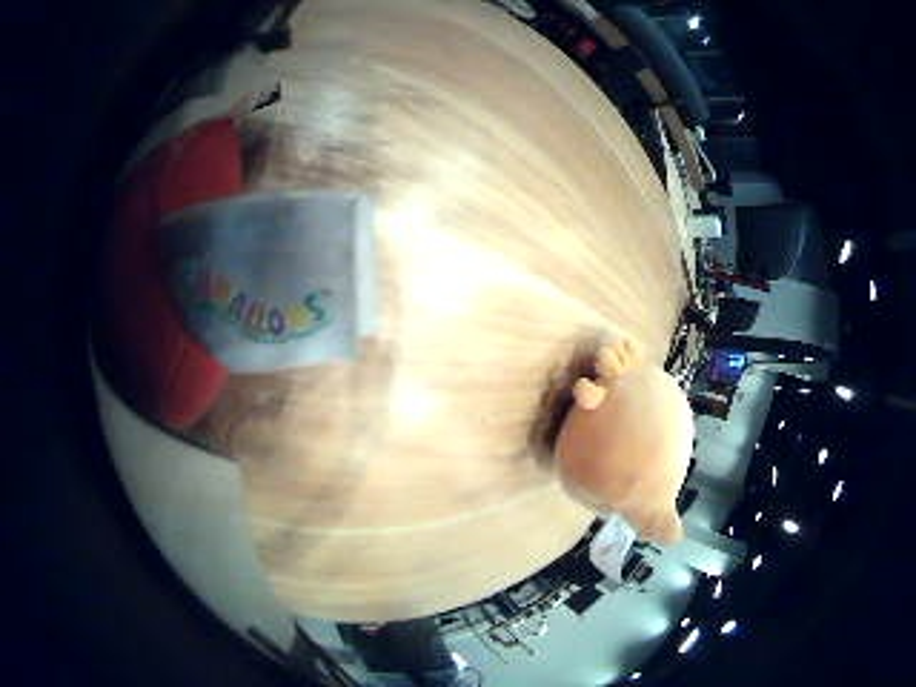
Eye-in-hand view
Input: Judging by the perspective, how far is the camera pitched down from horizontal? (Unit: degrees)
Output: 61°
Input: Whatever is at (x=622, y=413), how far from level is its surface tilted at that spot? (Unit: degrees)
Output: 82°
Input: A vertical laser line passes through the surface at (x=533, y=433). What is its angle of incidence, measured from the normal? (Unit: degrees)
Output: 0°
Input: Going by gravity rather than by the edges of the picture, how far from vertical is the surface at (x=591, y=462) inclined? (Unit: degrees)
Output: 4°
